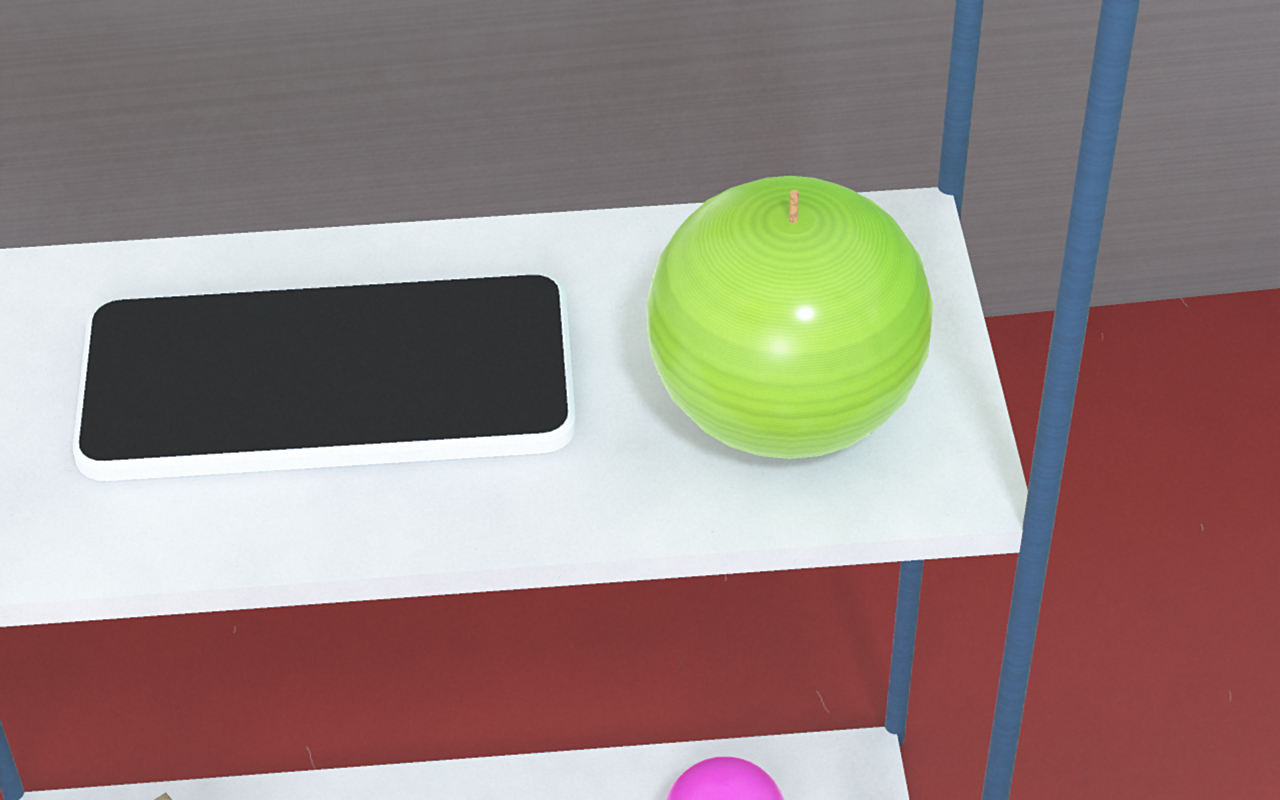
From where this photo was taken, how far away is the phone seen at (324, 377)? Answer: 764 mm
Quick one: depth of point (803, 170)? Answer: 1148 mm
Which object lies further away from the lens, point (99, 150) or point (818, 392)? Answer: point (99, 150)
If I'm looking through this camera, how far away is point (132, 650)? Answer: 1098 mm
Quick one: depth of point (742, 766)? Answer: 983 mm
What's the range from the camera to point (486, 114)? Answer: 1101 mm
